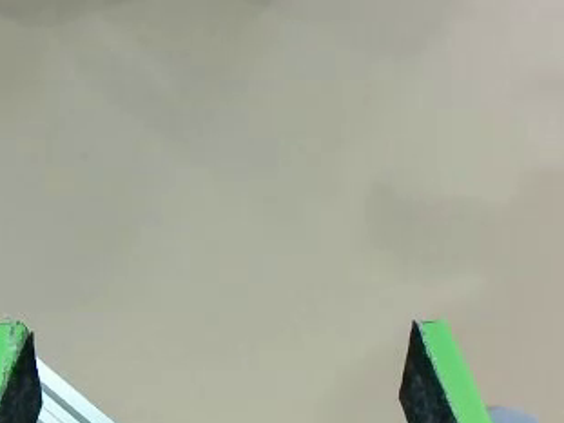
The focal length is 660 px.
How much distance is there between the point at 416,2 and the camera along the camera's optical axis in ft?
1.32

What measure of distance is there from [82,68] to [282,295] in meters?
0.19

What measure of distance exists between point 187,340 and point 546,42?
0.998ft

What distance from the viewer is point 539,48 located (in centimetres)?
40.8

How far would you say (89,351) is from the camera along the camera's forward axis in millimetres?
398

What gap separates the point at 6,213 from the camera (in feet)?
1.29

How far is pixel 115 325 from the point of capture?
398 mm

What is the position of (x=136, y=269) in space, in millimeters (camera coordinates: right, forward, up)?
(-89, 398, -36)

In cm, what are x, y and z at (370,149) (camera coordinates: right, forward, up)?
(5.5, 40.4, 3.8)

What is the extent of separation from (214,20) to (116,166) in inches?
4.32

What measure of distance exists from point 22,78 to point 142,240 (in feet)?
0.43

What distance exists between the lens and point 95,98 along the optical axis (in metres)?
0.40

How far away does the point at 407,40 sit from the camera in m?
0.40

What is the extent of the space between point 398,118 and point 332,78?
4.8 cm

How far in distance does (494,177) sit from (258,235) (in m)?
0.15

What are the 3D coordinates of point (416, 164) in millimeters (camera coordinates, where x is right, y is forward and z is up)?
(84, 405, 29)

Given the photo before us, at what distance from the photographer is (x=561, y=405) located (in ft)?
1.36

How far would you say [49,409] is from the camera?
21.13 inches
